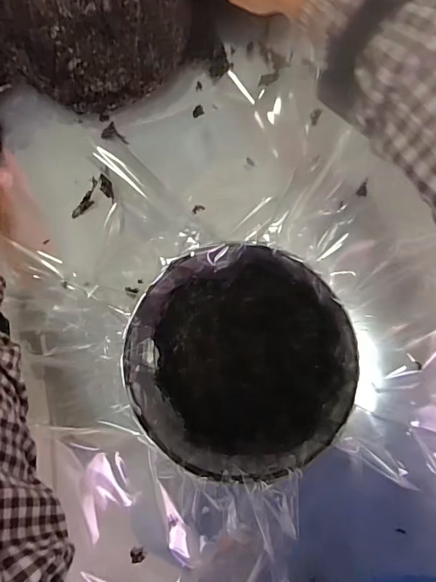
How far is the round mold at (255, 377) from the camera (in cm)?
40.7
